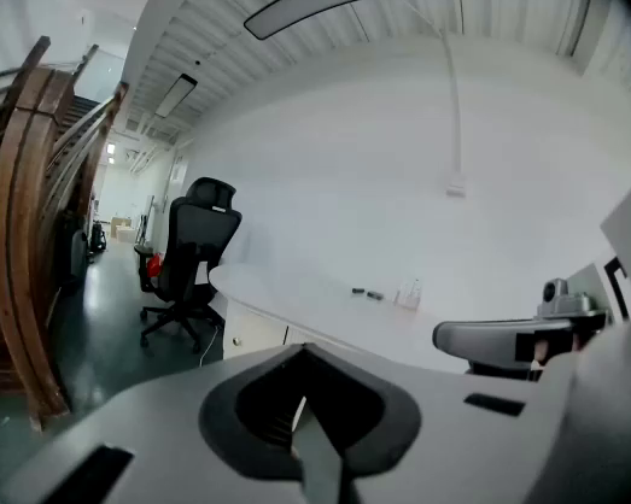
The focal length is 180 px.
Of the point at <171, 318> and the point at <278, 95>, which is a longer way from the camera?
point at <278, 95>
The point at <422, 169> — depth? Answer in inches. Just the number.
30.9
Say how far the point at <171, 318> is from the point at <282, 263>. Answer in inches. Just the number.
37.7
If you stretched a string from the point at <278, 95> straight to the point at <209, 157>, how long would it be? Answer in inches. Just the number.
44.2
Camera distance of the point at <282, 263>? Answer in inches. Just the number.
45.1
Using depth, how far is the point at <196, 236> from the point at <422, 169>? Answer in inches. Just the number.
52.3
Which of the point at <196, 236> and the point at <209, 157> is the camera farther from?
point at <209, 157>
